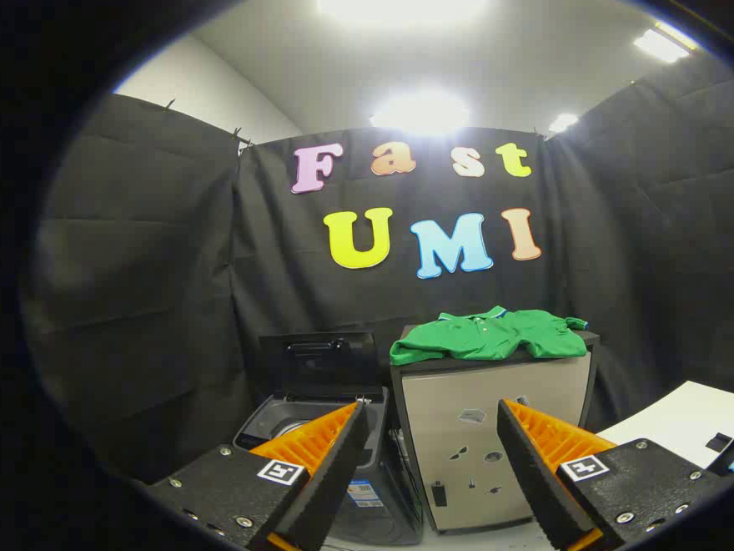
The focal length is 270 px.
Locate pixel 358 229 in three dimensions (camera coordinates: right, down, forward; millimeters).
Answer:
(-47, -248, 1272)

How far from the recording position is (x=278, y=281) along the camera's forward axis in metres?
1.19

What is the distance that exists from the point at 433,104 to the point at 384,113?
19.25 inches

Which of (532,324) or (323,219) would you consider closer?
(532,324)

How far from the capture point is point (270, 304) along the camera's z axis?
1.17 m

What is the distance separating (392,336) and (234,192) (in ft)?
3.57

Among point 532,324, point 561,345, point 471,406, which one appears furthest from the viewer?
point 532,324

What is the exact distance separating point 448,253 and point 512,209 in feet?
1.43

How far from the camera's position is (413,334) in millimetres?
513

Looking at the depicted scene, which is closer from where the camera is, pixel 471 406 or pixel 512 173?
pixel 471 406

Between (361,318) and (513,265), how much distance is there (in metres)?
0.76

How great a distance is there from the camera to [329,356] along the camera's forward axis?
28.62 inches

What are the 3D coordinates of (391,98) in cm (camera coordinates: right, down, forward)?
(9.4, -199.4, 214.4)

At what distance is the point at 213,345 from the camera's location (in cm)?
95.9

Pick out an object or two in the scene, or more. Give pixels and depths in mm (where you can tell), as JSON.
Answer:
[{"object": "beige cabinet", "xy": [491, 422]}, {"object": "green polo shirt", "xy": [491, 334], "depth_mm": 481}, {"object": "dark grey top-loading washing machine", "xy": [375, 517]}, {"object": "white tabletop", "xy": [686, 418]}]

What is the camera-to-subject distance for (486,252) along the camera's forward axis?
1167 millimetres

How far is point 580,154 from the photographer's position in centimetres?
96.6

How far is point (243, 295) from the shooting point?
3.749ft
